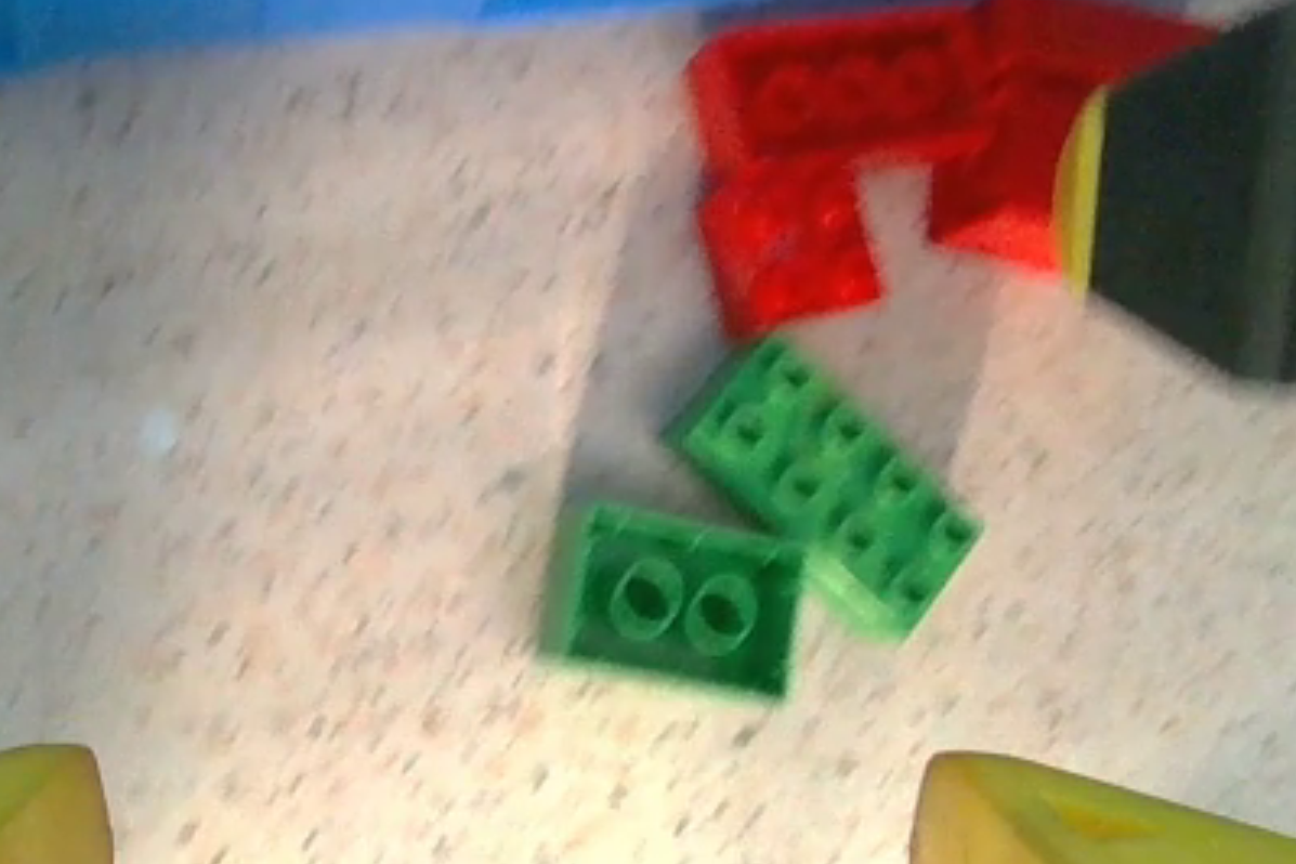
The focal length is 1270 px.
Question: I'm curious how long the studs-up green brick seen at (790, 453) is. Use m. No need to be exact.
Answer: 0.07

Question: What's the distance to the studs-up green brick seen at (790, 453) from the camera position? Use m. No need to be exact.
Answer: 0.26

